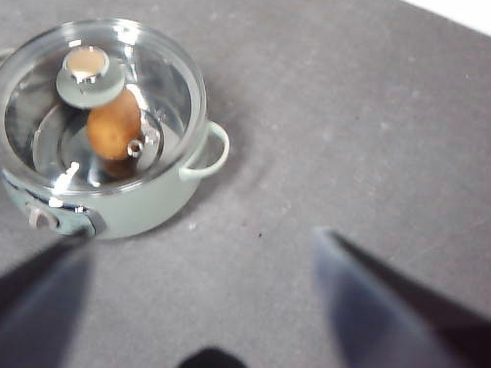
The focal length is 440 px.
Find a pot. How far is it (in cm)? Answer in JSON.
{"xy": [140, 212], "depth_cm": 47.4}
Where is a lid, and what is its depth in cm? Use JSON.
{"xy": [169, 84], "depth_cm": 54.1}
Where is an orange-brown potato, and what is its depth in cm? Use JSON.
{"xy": [114, 127], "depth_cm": 50.2}
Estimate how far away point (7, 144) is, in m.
0.464
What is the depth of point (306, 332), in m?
0.493
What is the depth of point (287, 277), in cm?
52.4
